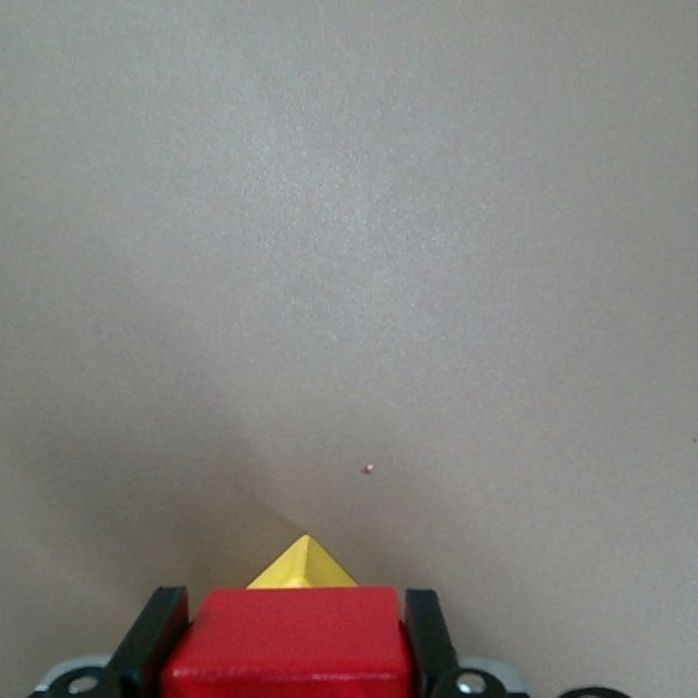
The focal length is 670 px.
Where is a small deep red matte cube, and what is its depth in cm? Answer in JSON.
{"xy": [287, 681], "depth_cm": 12.4}
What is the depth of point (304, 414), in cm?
23.2
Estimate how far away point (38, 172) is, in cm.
23.1
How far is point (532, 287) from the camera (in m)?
0.230
